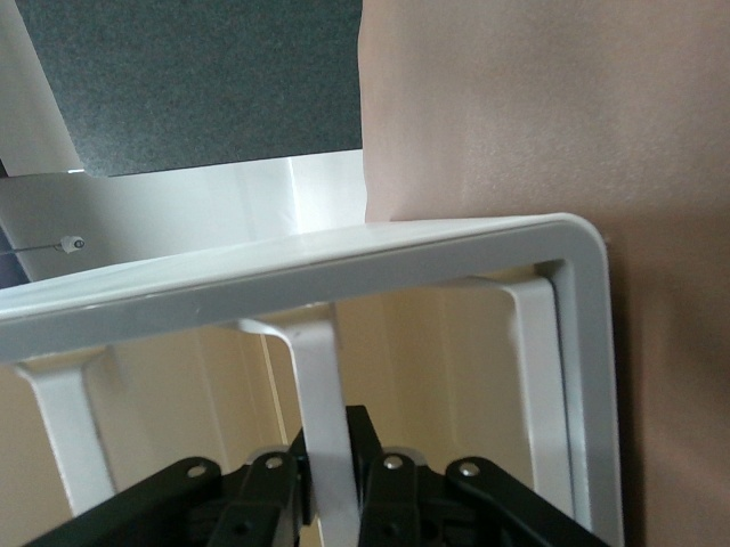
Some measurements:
the depth at the point at [212, 340]? Measure in inches. Spell it out. Nine inches.
What is the direct line distance between the point at [521, 377] and the point at [475, 204]? Measure in inches. Spell it out. Five inches.
depth from camera for the point at [475, 204]
Measure in inches. Spell it out. Nine inches.
What is the Euclidean distance between the point at [615, 280] and the point at [469, 472]? Measure in inches. Spell it out. Three inches.
Quick one: depth of the point at [521, 377]? Measure in inches. Spell it out. Five inches.
Please tell me the depth of the point at [477, 173] as seen from the camera. Measure in inches. Spell it out. Nine inches.
If you measured straight from the point at [112, 433] to the point at [477, 173] with a ruler, what would you get? Measure in inches. Spell it out. Seven inches.
Say the depth of the point at [615, 280]. Measure in inches. Spell it out. Five inches.
